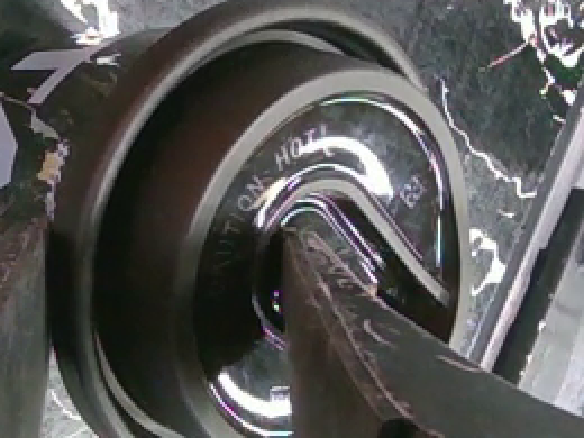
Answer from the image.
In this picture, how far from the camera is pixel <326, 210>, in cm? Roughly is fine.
15 centimetres
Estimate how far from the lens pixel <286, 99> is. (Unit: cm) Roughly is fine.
13 centimetres
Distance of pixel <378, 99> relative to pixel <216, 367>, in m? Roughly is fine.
0.05 metres
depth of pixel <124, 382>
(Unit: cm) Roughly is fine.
14 centimetres
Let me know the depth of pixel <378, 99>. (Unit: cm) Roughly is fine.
15 centimetres
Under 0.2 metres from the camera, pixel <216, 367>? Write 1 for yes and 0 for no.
1
